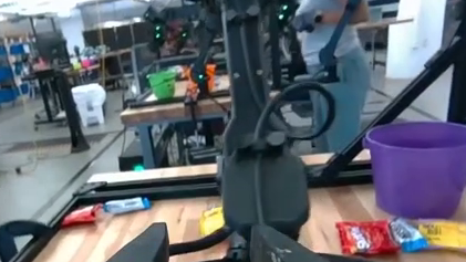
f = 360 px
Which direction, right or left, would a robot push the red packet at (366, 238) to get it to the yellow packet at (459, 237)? Right
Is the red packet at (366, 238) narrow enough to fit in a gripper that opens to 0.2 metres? Yes
